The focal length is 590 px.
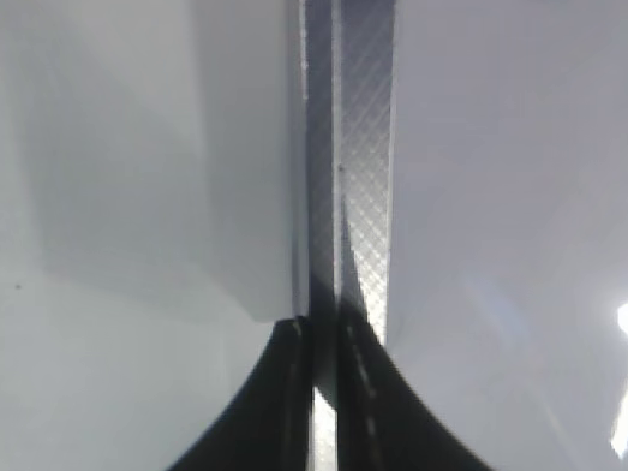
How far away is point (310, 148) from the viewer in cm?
11.6

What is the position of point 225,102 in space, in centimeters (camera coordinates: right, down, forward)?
(-1.7, -2.5, 11.1)

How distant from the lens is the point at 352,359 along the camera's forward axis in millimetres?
99

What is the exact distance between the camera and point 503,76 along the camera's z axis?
0.357ft

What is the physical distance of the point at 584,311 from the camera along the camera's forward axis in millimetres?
130

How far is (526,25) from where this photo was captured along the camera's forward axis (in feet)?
0.340

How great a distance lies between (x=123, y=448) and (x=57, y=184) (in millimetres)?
72

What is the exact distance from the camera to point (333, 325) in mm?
115

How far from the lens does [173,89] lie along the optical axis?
10.8cm

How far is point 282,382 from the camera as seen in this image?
92mm

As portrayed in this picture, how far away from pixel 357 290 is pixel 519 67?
0.182ft

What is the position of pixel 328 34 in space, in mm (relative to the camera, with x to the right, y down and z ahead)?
(3, -37, 106)

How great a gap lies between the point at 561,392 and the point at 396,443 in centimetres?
8.1

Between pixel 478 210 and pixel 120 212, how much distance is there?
0.074 meters

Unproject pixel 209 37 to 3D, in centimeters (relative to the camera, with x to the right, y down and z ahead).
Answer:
(-1.9, -3.5, 10.4)

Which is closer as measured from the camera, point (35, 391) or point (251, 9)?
point (251, 9)

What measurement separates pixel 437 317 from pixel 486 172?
0.118ft

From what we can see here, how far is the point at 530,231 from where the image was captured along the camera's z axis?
12.5cm

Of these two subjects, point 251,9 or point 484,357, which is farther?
point 484,357

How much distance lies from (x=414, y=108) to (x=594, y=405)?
3.39 inches
